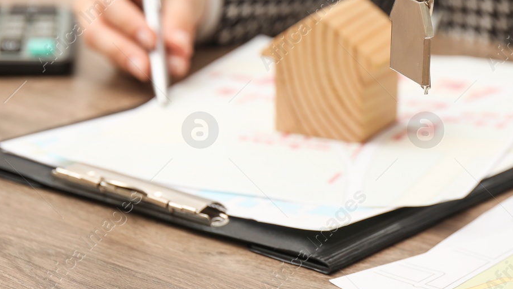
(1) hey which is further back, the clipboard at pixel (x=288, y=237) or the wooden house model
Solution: the wooden house model
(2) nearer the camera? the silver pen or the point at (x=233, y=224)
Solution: the point at (x=233, y=224)
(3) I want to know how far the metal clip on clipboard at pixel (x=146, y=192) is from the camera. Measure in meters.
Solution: 0.538 m
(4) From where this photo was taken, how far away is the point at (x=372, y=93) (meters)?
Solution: 0.604 m
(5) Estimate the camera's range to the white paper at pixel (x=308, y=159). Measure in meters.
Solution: 0.585 m
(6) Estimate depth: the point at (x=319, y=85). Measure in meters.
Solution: 0.610 m
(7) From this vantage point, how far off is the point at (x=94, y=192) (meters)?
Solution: 0.549 m
